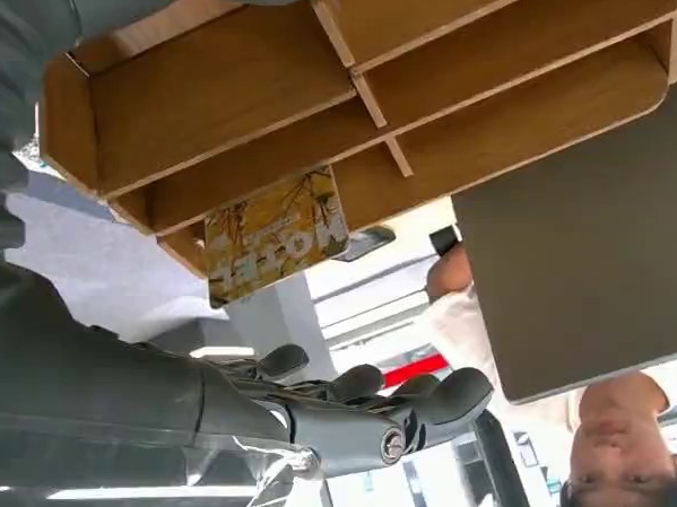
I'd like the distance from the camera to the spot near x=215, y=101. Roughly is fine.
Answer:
17 cm.
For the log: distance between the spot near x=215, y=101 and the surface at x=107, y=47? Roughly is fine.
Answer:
6 cm.
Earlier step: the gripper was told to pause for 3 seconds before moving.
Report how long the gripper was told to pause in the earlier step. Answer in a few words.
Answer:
3 seconds
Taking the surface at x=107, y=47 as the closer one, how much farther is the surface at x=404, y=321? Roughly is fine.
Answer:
350 cm.
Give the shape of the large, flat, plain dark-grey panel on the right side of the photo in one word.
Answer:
rectangular
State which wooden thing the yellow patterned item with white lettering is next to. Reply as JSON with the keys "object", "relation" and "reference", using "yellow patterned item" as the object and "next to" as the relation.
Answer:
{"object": "yellow patterned item", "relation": "next to", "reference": "wooden shelf unit"}
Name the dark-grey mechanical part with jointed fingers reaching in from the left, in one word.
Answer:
hand
